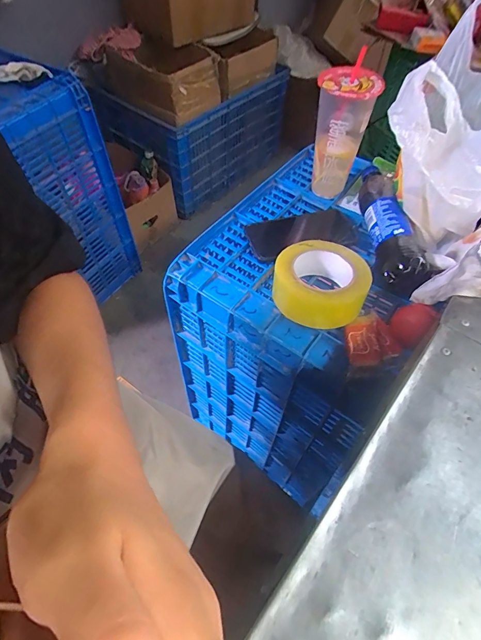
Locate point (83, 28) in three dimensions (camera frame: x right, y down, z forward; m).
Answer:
(-0.573, -1.064, 1.361)

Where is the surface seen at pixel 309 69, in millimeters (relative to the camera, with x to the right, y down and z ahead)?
(315, -1139, 1697)

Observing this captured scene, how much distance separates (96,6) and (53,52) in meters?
0.231

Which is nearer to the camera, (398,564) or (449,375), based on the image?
(398,564)

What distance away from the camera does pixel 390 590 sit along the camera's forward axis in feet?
0.795

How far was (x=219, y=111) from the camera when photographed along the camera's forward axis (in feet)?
4.748

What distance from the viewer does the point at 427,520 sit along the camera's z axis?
0.871ft

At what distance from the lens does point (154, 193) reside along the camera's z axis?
4.757ft

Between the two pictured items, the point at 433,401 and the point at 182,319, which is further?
the point at 182,319

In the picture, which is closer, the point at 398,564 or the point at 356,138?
the point at 398,564

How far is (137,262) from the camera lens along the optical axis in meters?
1.399

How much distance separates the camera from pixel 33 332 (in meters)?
0.276

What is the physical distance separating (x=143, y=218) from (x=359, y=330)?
3.934ft

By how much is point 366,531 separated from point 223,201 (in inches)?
65.28

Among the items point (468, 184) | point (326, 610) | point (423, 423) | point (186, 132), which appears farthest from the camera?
point (186, 132)

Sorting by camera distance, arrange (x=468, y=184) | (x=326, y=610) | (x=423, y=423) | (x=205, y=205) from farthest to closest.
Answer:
(x=205, y=205), (x=468, y=184), (x=423, y=423), (x=326, y=610)

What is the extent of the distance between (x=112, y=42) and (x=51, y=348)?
1.556 m

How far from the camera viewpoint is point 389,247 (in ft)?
1.759

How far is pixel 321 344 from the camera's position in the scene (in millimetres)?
478

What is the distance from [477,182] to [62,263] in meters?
0.510

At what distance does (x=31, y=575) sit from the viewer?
0.362 ft

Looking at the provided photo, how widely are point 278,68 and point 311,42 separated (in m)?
0.261

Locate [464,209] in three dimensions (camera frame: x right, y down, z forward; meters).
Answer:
(0.294, -0.146, 0.491)
